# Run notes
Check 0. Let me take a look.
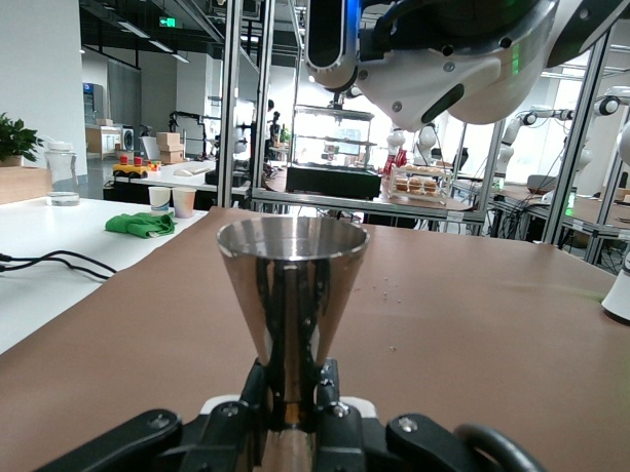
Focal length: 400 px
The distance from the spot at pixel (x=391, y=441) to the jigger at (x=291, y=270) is 2.1 in.
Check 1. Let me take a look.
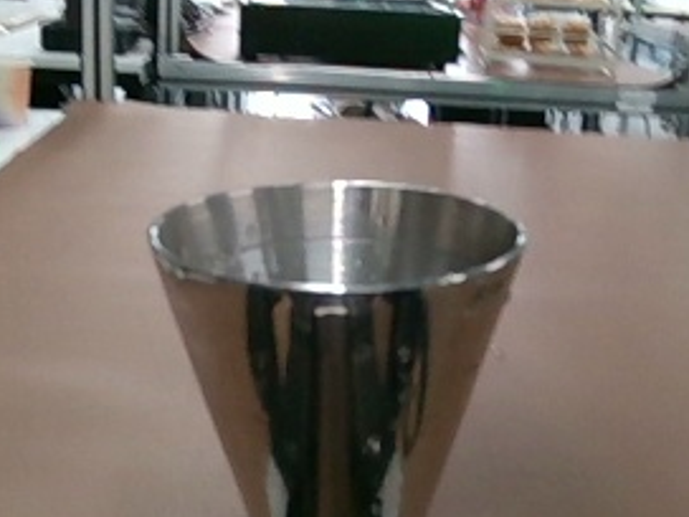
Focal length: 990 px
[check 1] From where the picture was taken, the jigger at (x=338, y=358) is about 4.3 in away.
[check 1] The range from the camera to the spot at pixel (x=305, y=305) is 4.2 in.
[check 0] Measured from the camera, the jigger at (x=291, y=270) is 4.2 in away.
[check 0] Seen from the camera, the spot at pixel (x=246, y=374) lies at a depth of 18.4 in.
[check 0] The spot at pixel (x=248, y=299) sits 4.6 in from the camera.
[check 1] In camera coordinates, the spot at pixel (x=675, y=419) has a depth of 23.6 in.
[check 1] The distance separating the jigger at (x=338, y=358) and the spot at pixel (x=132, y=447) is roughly 17.8 in.
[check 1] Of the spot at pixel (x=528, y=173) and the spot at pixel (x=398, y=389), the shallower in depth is the spot at pixel (x=398, y=389).
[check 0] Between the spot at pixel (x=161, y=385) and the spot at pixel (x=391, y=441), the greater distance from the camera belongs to the spot at pixel (x=161, y=385).
